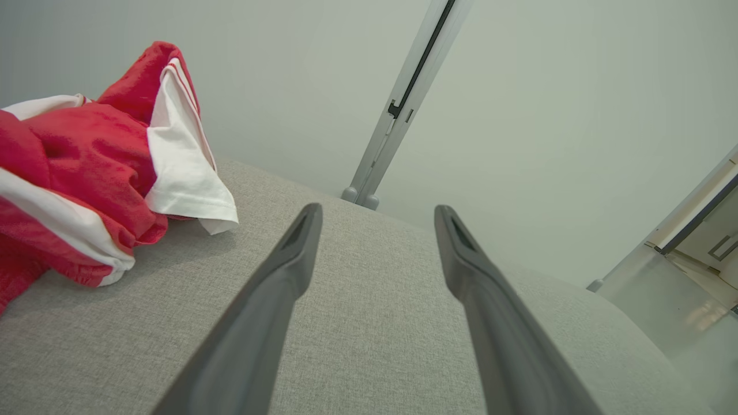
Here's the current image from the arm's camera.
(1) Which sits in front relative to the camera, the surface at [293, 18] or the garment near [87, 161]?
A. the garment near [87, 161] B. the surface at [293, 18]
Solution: A.
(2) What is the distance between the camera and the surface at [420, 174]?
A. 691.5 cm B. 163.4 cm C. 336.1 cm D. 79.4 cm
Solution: D.
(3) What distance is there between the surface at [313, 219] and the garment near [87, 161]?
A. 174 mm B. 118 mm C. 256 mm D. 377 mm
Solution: A.
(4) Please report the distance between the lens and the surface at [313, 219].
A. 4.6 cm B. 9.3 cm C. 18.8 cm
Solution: B.
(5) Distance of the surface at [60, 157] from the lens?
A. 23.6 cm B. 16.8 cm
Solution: B.
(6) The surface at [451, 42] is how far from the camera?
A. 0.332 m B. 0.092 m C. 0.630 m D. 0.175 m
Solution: C.
